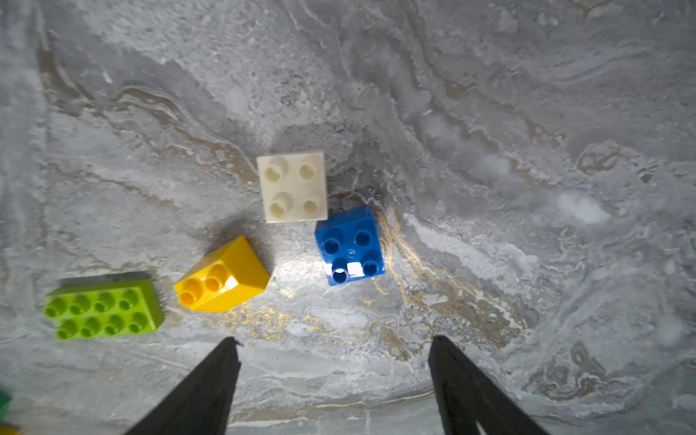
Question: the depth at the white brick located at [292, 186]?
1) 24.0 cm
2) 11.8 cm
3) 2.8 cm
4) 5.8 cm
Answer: 2) 11.8 cm

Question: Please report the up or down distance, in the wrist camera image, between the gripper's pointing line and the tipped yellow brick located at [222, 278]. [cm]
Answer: up by 0.5 cm

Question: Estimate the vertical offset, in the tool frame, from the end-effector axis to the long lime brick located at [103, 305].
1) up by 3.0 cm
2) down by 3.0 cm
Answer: 2) down by 3.0 cm

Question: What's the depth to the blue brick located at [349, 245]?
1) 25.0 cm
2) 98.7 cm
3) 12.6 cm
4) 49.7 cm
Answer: 3) 12.6 cm

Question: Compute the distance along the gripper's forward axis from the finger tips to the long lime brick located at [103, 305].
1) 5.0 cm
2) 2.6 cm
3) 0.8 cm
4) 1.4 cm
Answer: 1) 5.0 cm

